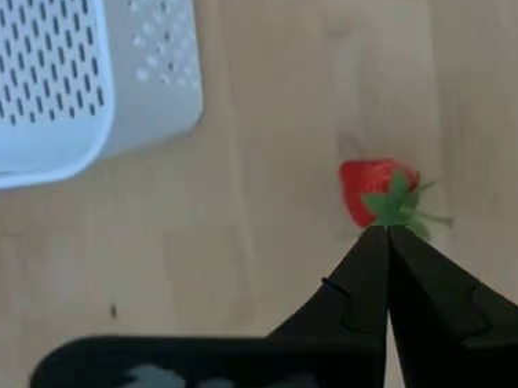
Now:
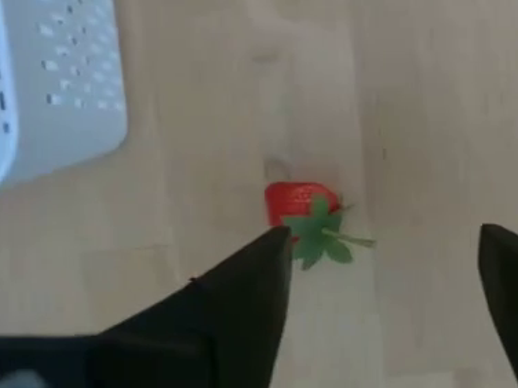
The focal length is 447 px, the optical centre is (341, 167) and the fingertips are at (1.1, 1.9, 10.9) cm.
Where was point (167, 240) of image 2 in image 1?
[242, 219]
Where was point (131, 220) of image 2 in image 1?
[207, 199]
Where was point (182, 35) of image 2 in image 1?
[255, 11]
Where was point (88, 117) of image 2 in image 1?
[170, 95]
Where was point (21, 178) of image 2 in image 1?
[110, 154]
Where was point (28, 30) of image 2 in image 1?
[120, 5]
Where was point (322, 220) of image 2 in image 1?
[399, 198]
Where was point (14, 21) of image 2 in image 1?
out of view
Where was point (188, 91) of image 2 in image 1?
[261, 68]
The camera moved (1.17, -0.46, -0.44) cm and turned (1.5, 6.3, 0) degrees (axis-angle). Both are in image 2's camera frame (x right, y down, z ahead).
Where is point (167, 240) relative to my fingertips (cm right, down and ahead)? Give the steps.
Match in image 1: (242, 219)
Lens distortion: small
With the camera's turn undone = (242, 219) rotated by (-1.5, -6.3, 0) degrees = (188, 233)
Shift in x = 188 - 167 = 21 px
Pixels from centre = 188 - 341 = -153 px
Depth = (focal length · move right - pixels from centre · move ahead) / shift = (447 · 1.17 - (-153) · (-0.44)) / 21 = (522.99 - 67.32) / 21 = 455.67 / 21 = 21.7 cm
Right of the camera = (x - centre x) · depth / focal length = (167 - 341) · 21.7 / 447 = -8.4 cm
Down from the camera = (y - centre y) · depth / focal length = (240 - 167) · 21.7 / 447 = 3.5 cm
From the fingertips = (right, down, depth) - fingertips = (-8.4, 3.5, 21.7) - (1.1, 1.9, 10.9) = (-9.5, 1.6, 10.8) cm
Is that point where the fingertips would close? no
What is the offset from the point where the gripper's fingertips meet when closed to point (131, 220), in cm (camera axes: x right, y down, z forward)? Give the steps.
Match in image 1: (207, 199)
Lens distortion: small
With the camera's turn undone = (207, 199) rotated by (-1.5, -6.3, 0) degrees = (151, 212)
Shift in x = 151 - 131 = 20 px
Pixels from centre = 151 - 341 = -190 px
Depth = (focal length · move right - pixels from centre · move ahead) / shift = (447 · 1.17 - (-190) · (-0.44)) / 20 = (522.99 - 83.6) / 20 = 439.39 / 20 = 22.0 cm
Right of the camera = (x - centre x) · depth / focal length = (131 - 341) · 22.0 / 447 = -10.3 cm
Down from the camera = (y - centre y) · depth / focal length = (220 - 167) · 22.0 / 447 = 2.6 cm
From the fingertips = (right, down, depth) - fingertips = (-10.3, 2.6, 22.0) - (1.1, 1.9, 10.9) = (-11.4, 0.7, 11.1) cm
Is that point where the fingertips would close? no
